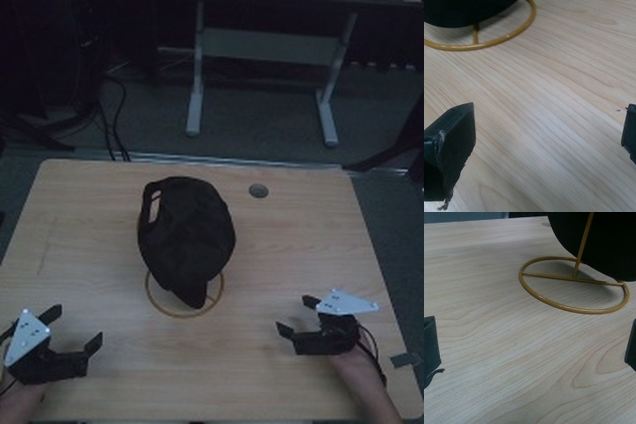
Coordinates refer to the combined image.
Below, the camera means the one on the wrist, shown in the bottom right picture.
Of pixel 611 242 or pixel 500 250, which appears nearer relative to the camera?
pixel 611 242

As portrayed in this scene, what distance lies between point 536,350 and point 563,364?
27mm

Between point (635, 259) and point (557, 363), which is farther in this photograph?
point (635, 259)

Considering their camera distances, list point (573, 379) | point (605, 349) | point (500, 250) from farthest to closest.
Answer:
point (500, 250), point (605, 349), point (573, 379)

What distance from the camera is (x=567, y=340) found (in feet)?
0.639

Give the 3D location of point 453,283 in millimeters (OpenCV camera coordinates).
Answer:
(-102, -45, 247)

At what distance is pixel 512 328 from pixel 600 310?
0.111m

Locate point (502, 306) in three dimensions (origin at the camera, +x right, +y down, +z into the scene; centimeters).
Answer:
(-3.3, -1.3, 22.2)

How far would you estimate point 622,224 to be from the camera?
0.690ft

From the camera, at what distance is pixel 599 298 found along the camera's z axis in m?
0.265

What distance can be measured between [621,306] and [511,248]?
0.223 meters

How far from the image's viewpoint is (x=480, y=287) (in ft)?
0.814

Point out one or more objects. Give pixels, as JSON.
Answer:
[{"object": "ring", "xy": [574, 285]}]

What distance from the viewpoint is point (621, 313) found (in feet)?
0.803

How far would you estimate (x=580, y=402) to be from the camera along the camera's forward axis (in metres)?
0.147

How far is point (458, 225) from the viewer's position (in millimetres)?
444

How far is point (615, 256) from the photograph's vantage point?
239 mm

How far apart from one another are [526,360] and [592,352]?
6.5 cm
